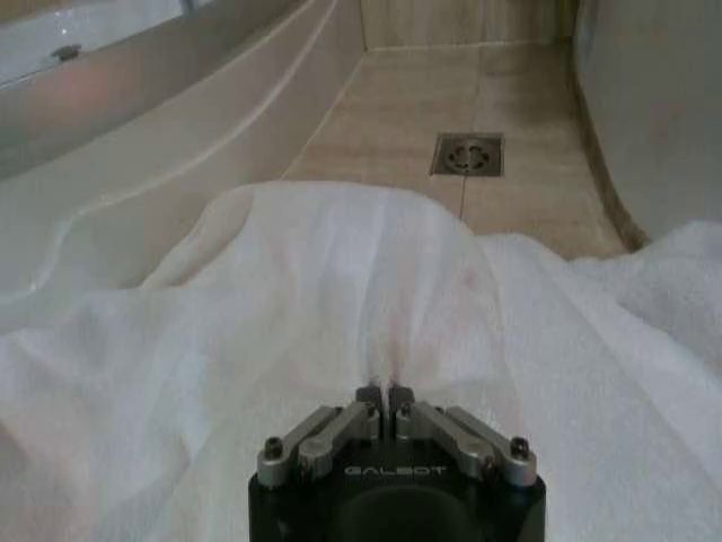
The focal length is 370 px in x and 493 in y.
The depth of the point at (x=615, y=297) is 11.5 in.
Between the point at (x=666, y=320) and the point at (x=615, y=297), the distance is 1.3 in.
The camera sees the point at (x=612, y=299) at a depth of 11.4 in.
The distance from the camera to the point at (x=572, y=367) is 9.2 in.
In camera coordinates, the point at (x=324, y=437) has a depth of 5.7 in.
